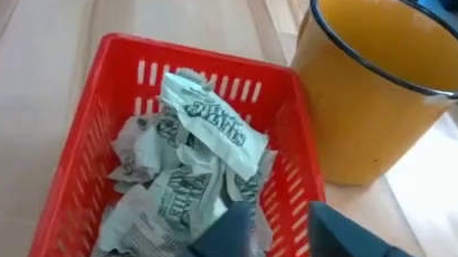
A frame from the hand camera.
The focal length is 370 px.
1. Which direction, right or left, would a robot push the amber cup at column 388, row 77 to get it to the red basket at column 80, row 183?
left
2. Which vertical direction in the image is the red basket at column 80, row 183 from the amber cup at column 388, row 77? Answer up or down.
down
